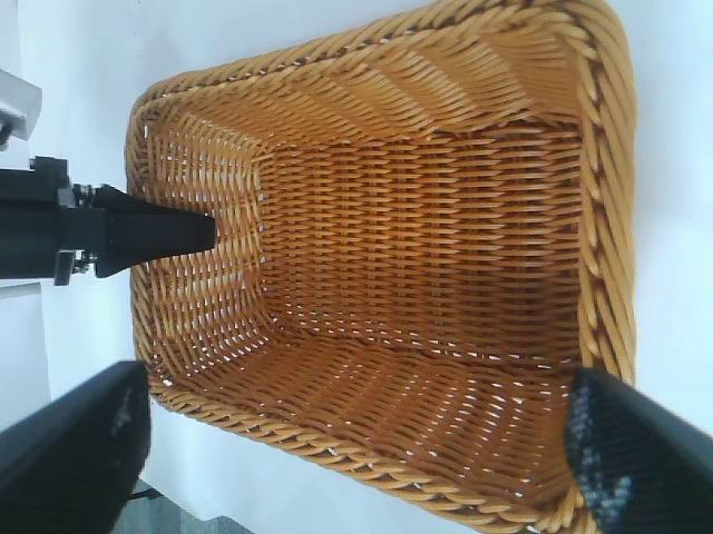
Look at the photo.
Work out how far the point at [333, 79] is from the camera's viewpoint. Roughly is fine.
Estimated at 25 centimetres.
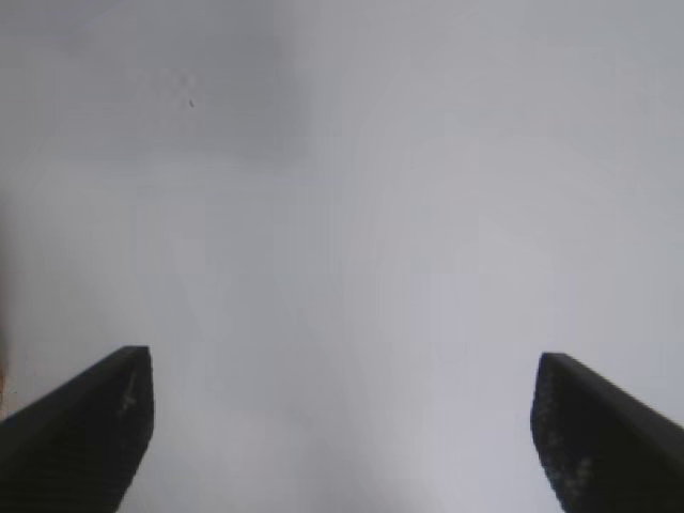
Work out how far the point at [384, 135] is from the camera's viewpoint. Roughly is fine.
Estimated at 27 centimetres.
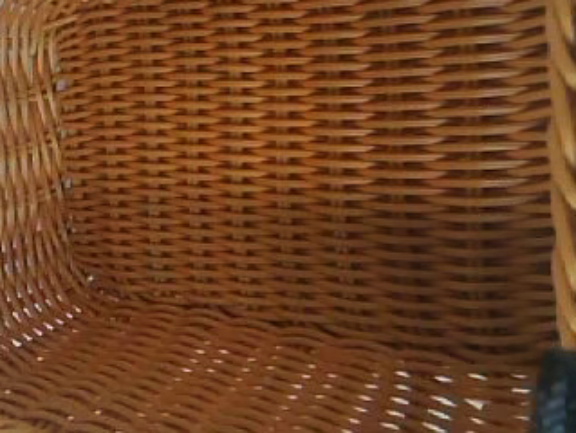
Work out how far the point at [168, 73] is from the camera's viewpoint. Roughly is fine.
Estimated at 34 centimetres.
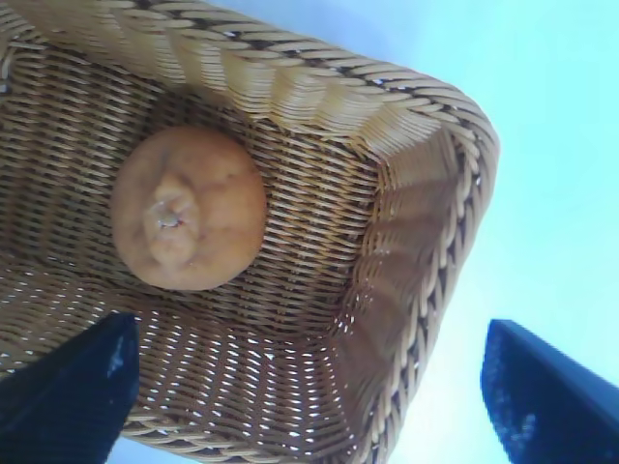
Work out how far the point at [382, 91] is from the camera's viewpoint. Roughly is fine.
Estimated at 20 centimetres.
